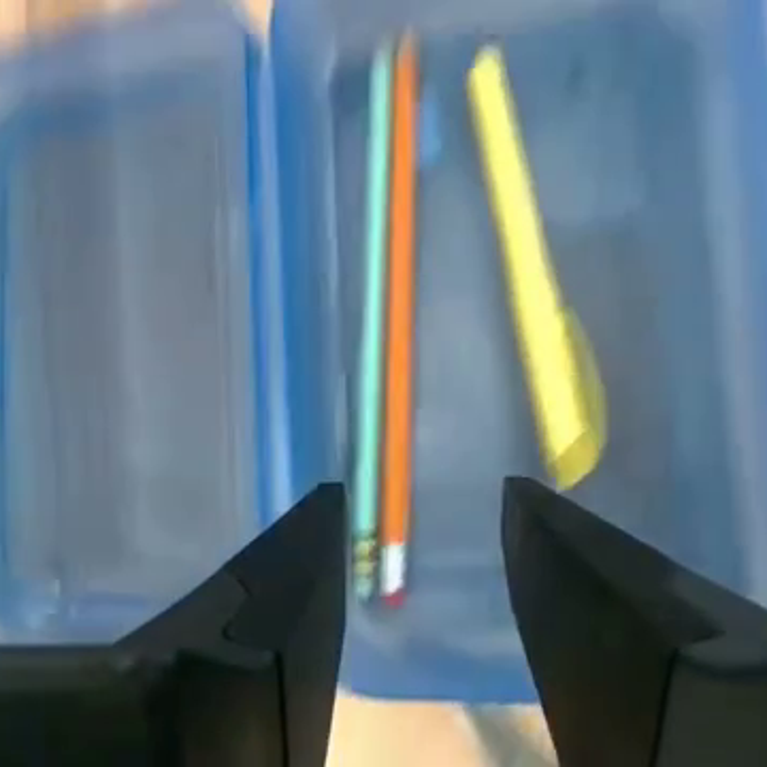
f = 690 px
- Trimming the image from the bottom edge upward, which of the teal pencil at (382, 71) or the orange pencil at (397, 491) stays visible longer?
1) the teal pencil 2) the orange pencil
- 1
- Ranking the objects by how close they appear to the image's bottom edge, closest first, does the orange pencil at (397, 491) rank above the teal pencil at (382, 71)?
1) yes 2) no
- 1
